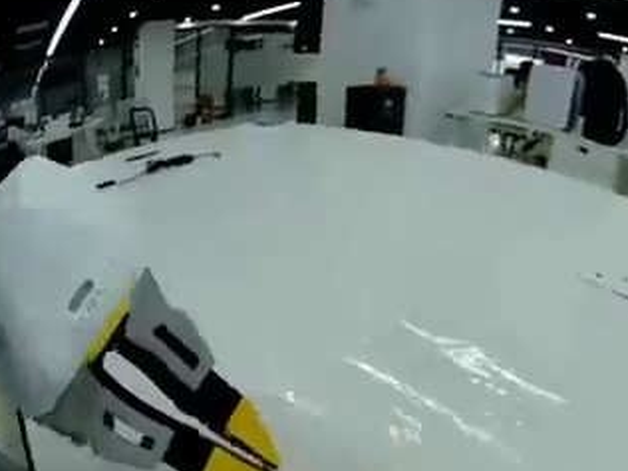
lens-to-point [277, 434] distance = 0.258 m
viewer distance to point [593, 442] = 0.214 m
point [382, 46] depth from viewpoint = 2.610 m
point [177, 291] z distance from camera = 0.452 m
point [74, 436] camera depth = 0.149 m
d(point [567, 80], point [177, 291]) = 2.430 m
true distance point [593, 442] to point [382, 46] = 2.797 m
